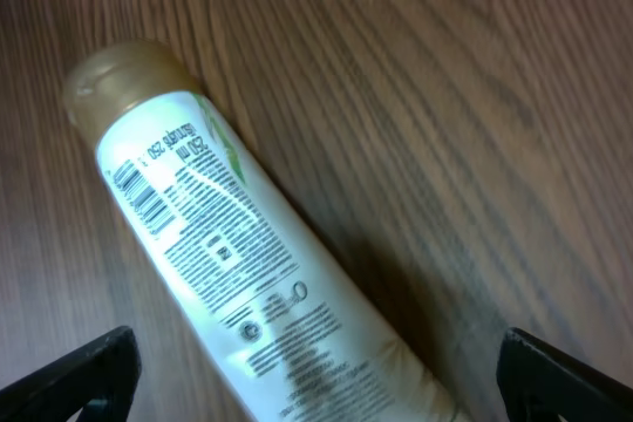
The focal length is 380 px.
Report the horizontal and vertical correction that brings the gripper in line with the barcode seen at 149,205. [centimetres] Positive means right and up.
[-5.7, 1.8]
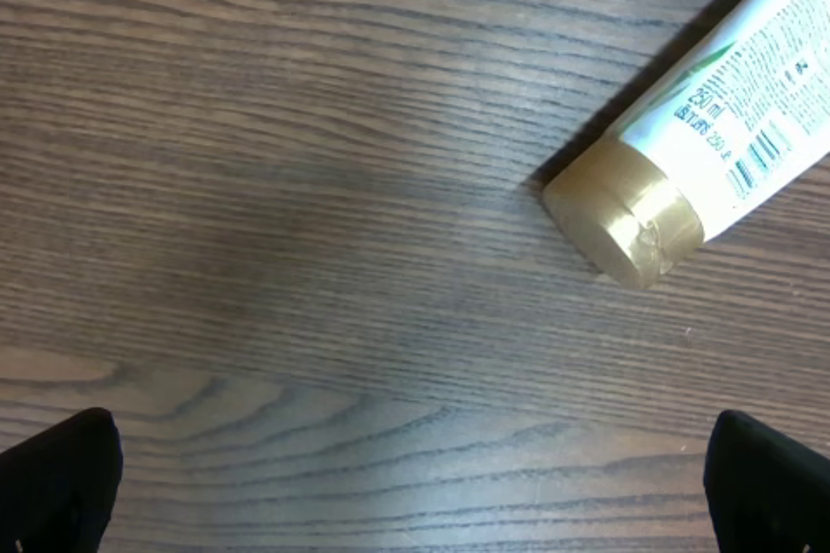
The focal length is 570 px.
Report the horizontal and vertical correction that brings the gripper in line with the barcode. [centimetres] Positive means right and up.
[10.9, 1.9]
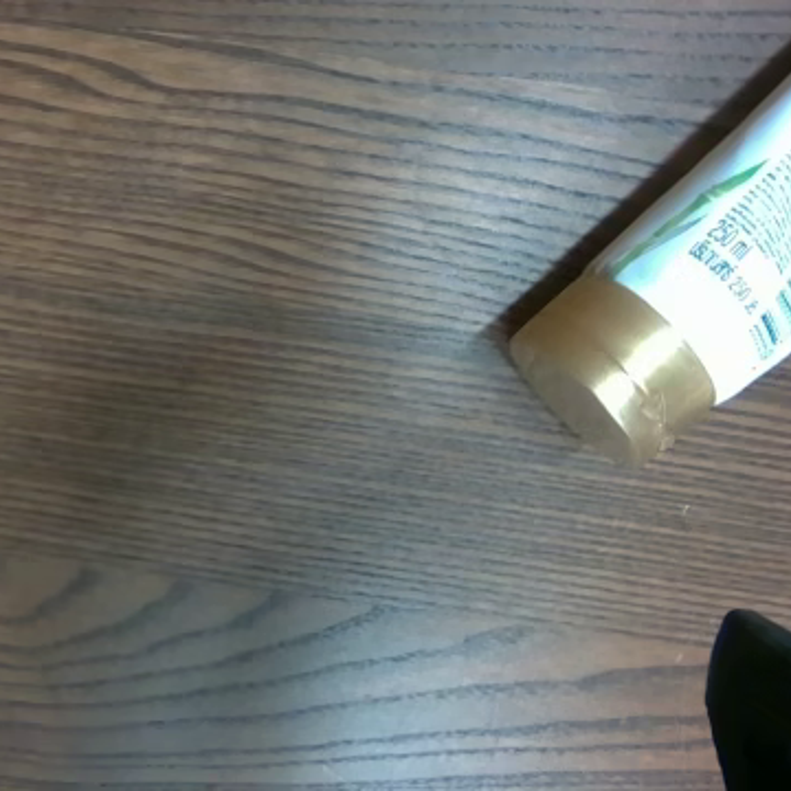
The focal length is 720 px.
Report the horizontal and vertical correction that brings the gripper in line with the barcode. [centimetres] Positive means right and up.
[11.1, 1.3]
